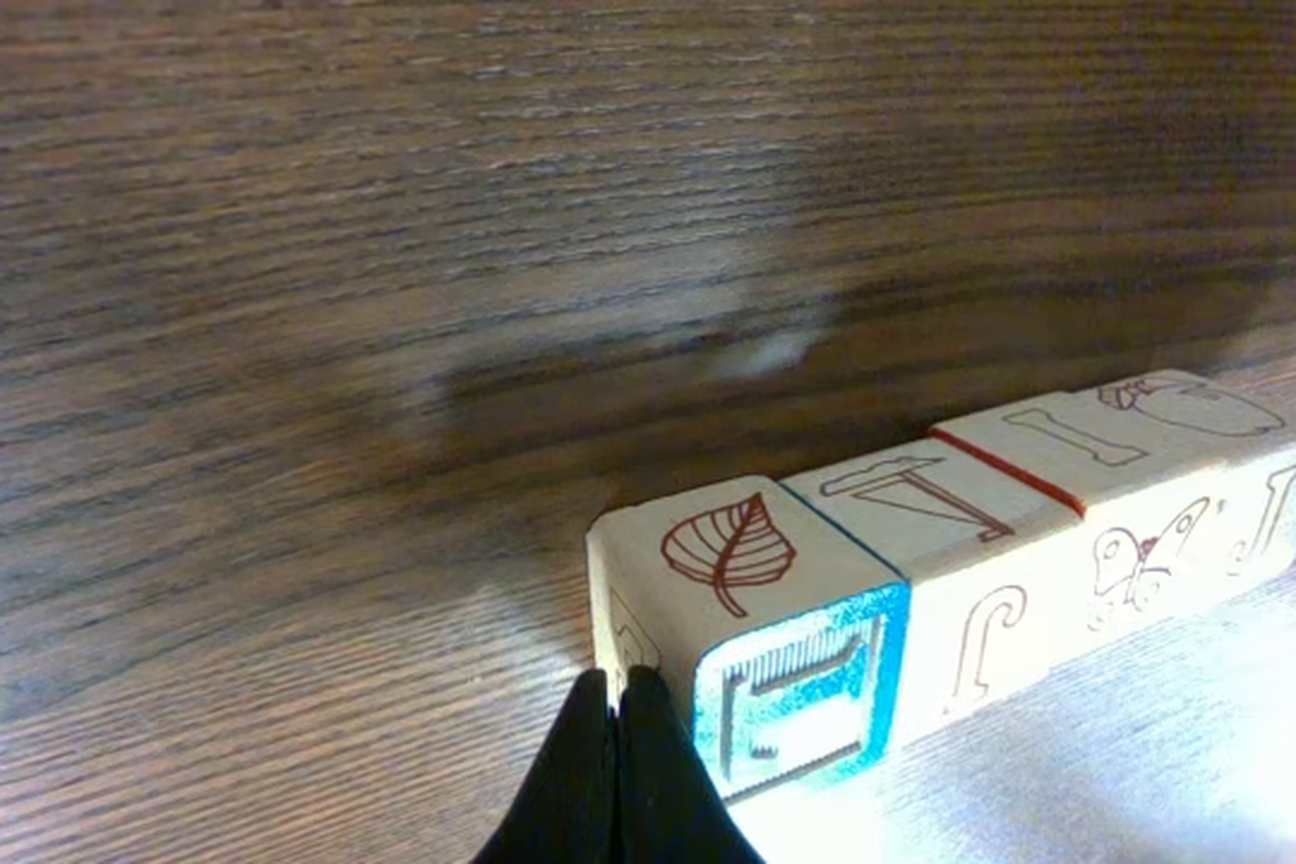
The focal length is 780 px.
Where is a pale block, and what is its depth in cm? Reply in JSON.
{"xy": [745, 601], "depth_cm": 9.0}
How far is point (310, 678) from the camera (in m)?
0.10
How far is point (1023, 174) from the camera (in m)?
0.12
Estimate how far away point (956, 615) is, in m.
0.10
